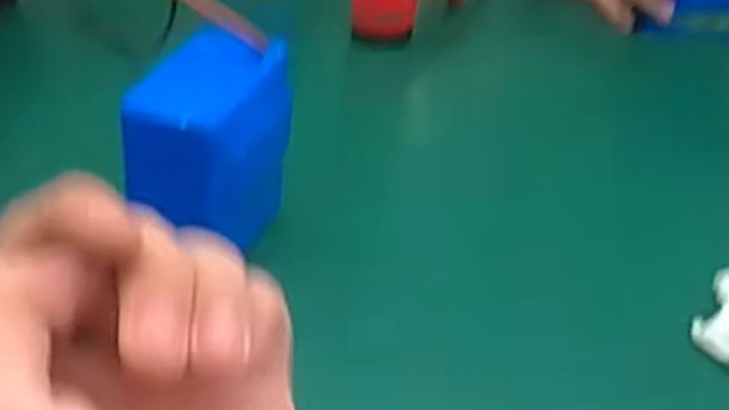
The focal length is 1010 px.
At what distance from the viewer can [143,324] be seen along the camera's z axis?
216mm

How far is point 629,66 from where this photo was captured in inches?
49.86

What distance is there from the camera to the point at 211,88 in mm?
689

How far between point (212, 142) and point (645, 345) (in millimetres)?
336

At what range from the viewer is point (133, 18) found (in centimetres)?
120.2

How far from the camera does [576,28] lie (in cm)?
128.2

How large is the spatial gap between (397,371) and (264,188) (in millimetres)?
176

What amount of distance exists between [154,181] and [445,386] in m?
0.257

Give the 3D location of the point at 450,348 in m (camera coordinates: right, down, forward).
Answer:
(0.062, 0.106, 0.758)

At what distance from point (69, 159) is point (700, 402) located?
0.653m

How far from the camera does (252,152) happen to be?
74.9 centimetres

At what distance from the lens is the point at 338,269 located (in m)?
0.795

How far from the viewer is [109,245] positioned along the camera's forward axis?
0.724 ft

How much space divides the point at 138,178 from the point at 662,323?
1.276ft

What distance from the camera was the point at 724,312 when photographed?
29.36 inches

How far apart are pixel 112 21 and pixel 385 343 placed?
62.0cm

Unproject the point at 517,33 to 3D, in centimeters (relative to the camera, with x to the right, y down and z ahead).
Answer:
(19.3, -21.8, 129.3)

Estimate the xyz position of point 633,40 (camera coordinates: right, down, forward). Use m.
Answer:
(0.324, -0.201, 1.248)
